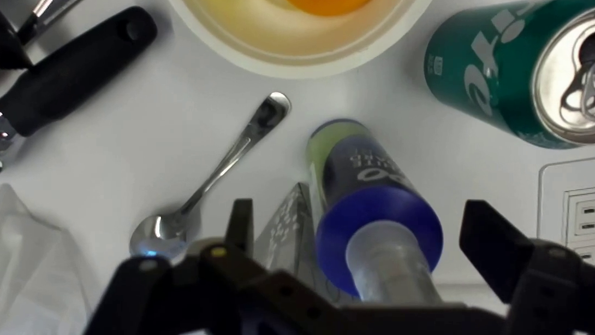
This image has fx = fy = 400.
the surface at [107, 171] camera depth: 0.297 m
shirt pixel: Can't see any shirt
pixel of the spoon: [218, 171]
